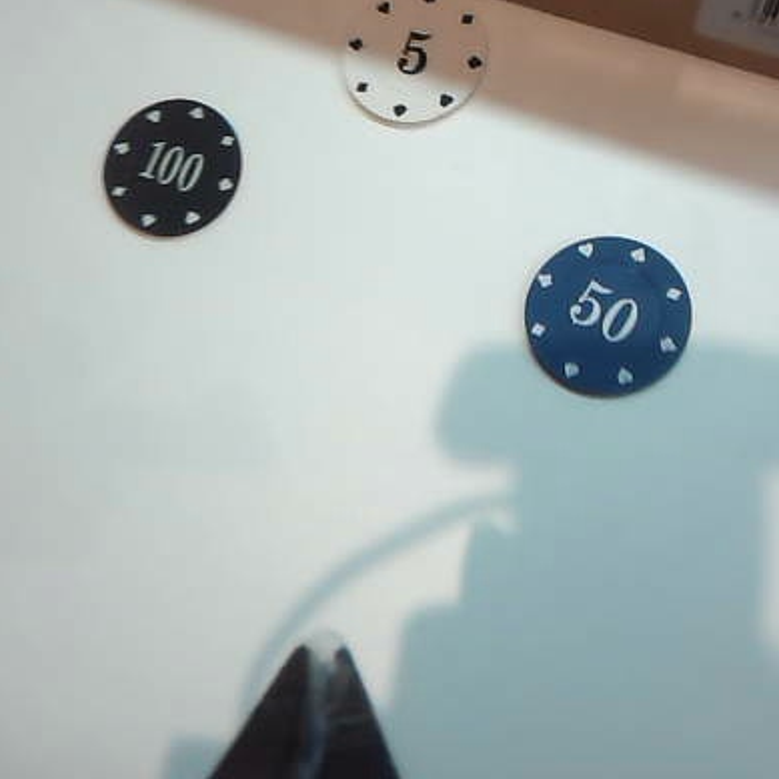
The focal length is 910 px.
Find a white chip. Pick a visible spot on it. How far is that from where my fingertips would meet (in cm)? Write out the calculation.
Where the fingertips would meet: pixel (321, 650), depth ≈ 9.6 cm
White chip: pixel (415, 47), depth ≈ 23.7 cm
Forward = object depth - fingertip depth = 23.7 - 9.6 = 14.1 cm
Right of the fingertips ≈ 1.1 cm
Down from the fingertips ≈ -10.2 cm
Distance = √(forward² + right² + down²) = √(14.1² + 1.1² + (-10.2)²) = 17.4 cm
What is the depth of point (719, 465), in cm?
20.4
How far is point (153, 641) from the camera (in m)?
0.218
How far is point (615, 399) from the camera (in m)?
0.211
